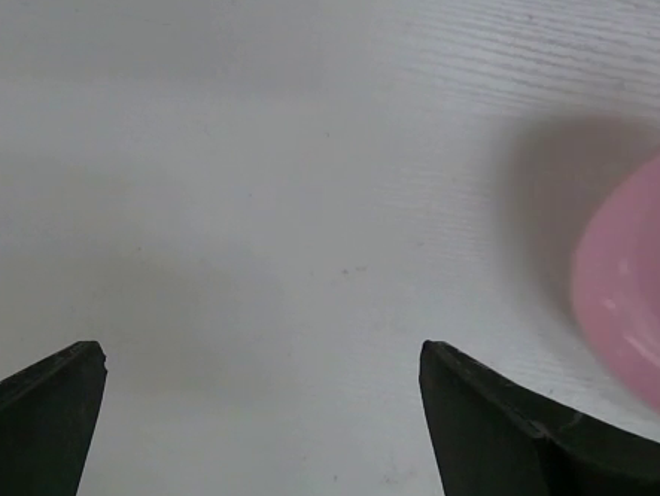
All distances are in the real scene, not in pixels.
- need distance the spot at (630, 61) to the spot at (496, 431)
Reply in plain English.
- The distance of the spot at (630, 61) from the spot at (496, 431) is about 26cm.
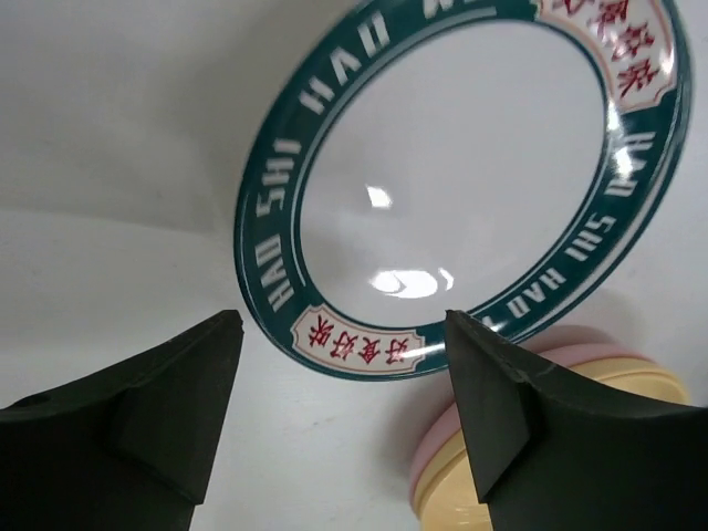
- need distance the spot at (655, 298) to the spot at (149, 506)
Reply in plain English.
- The distance of the spot at (655, 298) from the spot at (149, 506) is about 31cm.
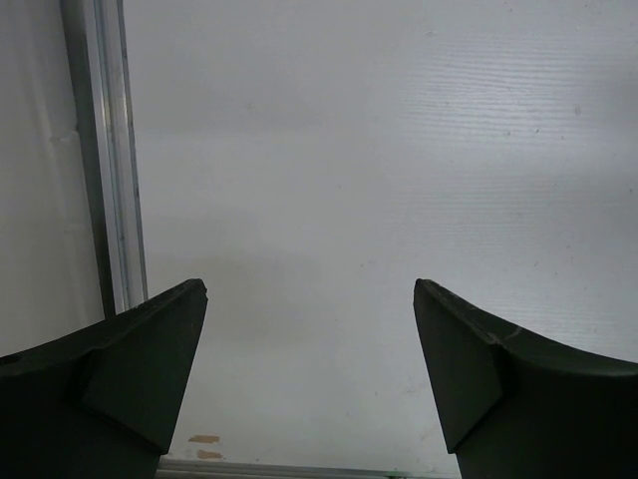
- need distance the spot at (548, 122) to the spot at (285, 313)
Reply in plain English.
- The distance of the spot at (548, 122) from the spot at (285, 313) is about 27cm.
